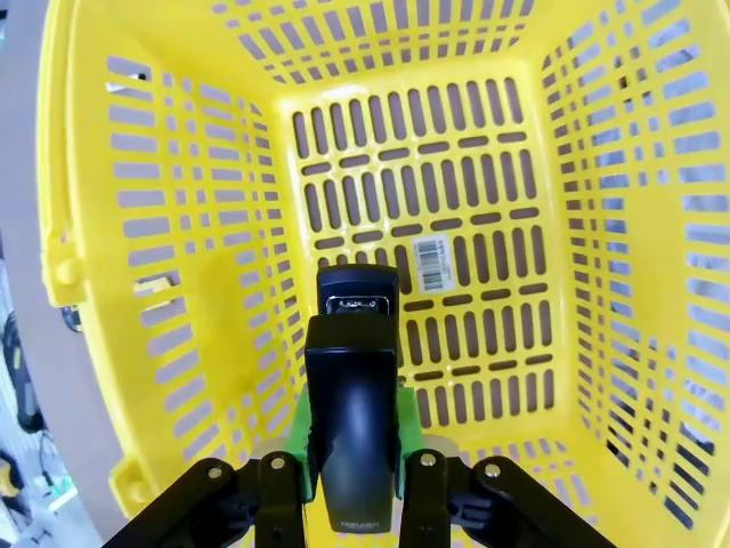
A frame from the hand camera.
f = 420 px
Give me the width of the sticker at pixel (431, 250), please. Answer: The width of the sticker at pixel (431, 250) is 0.8 inches.
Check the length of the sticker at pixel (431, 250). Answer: A ruler laid along the sticker at pixel (431, 250) would read about 1.4 inches.
